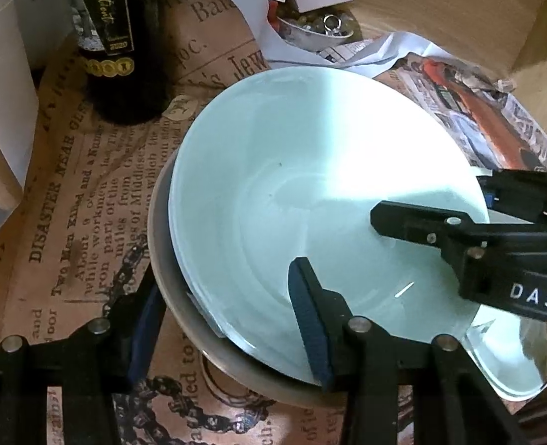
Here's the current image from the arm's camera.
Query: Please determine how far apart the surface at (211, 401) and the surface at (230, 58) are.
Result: about 9.8 in
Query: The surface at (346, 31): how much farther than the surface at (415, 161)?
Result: about 6.2 in
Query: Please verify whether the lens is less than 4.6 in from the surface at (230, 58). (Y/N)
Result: N
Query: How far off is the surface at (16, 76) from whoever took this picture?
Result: about 4.5 in
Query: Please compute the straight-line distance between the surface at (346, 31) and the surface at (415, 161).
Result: about 9.9 in
